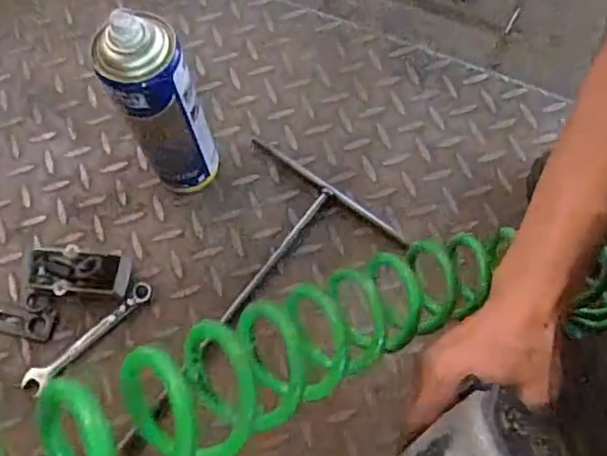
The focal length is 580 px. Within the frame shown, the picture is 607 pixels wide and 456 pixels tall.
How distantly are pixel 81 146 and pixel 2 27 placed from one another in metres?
0.203

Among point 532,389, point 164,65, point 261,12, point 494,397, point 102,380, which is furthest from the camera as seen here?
point 261,12

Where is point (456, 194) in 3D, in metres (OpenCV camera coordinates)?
(0.156, -0.035, 0.594)

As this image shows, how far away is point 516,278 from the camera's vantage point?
1.195 ft

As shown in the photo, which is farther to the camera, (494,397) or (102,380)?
(102,380)

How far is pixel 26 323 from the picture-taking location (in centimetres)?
55.6

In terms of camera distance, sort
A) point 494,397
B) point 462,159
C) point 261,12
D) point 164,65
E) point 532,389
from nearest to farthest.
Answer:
point 494,397
point 532,389
point 164,65
point 462,159
point 261,12

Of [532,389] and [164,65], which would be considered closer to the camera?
[532,389]

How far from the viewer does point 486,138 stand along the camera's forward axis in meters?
0.613

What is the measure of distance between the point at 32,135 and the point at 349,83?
0.349 meters

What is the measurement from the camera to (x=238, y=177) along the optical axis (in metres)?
0.603

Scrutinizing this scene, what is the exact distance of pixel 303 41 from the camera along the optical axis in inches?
25.84

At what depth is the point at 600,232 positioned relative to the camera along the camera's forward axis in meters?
0.348

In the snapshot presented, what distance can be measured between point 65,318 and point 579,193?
1.496 ft

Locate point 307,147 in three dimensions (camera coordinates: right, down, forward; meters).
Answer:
(0.004, -0.086, 0.612)

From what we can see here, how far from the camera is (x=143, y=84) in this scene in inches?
16.64

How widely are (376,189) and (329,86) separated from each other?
135 millimetres

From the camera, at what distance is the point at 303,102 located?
631mm

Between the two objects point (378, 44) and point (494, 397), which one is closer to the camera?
point (494, 397)

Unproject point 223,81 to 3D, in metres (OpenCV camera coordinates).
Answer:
(-0.089, -0.162, 0.637)

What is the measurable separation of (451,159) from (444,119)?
0.156ft

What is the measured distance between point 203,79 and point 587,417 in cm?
50.9

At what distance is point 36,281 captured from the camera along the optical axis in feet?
1.820
